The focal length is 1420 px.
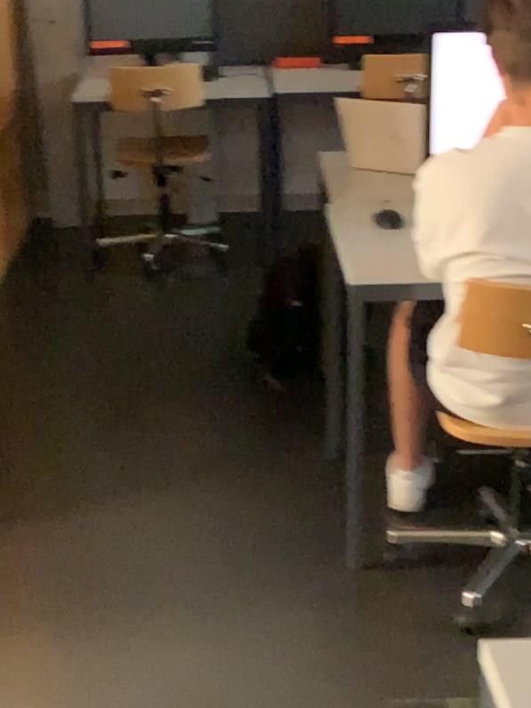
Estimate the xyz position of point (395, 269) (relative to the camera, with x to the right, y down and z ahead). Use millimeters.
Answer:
(281, -182, 3075)

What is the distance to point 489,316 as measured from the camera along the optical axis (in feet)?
9.39

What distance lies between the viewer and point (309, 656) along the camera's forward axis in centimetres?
296

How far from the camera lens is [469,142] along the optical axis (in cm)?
296

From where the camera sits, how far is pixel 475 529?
3377mm

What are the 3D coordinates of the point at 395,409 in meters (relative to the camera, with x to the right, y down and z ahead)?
(0.33, 0.14, 3.61)

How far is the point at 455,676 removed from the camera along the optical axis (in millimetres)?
2913

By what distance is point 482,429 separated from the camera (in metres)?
3.00

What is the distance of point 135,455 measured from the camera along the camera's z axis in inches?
158

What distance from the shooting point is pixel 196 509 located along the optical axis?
3.66m

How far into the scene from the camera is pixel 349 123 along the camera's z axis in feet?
13.3
